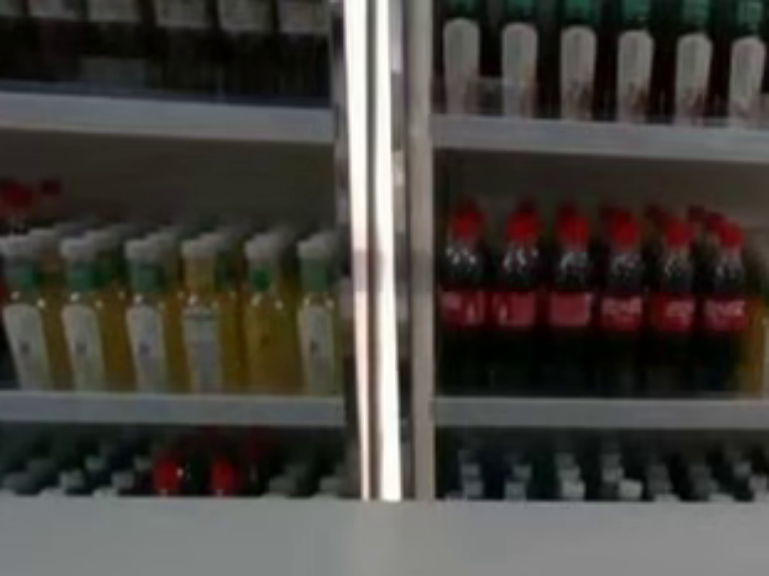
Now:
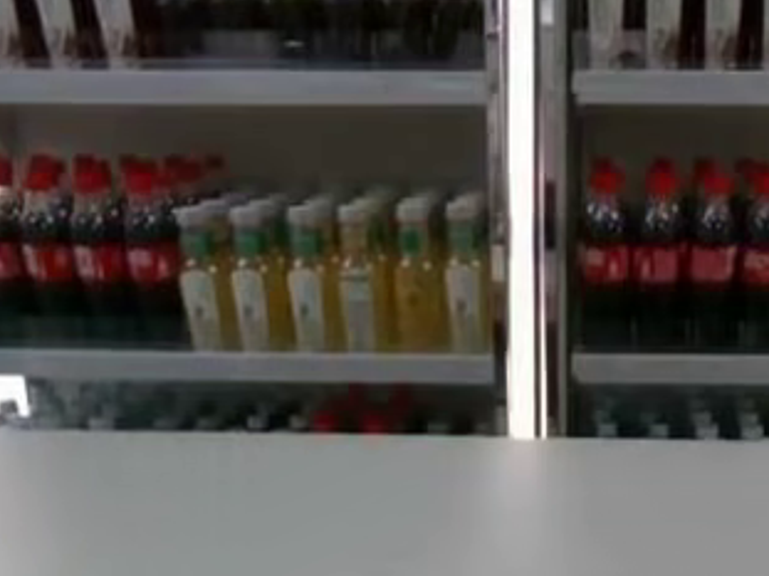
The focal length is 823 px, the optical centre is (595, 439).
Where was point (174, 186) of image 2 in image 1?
[0, 213]
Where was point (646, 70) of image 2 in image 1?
[503, 117]
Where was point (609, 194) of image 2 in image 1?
[467, 237]
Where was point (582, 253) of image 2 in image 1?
[439, 296]
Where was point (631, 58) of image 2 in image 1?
[488, 104]
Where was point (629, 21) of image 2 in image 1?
[485, 68]
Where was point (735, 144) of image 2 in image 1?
[599, 189]
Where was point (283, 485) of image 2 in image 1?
[73, 556]
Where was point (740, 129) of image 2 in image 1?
[604, 175]
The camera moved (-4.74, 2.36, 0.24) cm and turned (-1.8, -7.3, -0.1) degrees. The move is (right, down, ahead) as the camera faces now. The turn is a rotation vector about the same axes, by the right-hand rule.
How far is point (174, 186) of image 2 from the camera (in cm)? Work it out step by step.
Match in image 1: (0, 213)
Lens distortion: too large to triangulate
Estimated depth: about 114.4 cm
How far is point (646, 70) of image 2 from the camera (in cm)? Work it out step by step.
Match in image 1: (503, 117)
Lens distortion: small
Corrected for the turn = (503, 117) rotated by (1.8, 7.3, 0.1) degrees = (608, 89)
Disparity in x = 608 - 646 = -38 px
Pixels from centre = 608 - 595 = 13 px
Depth = (focal length * move right - pixels from centre * move ahead) / disparity = (823 * (-4.74) - 13 * 0.24) / (-38) = (-3901.02 - 3.12) / (-38) = -3904.14 / (-38) = 102.7 cm
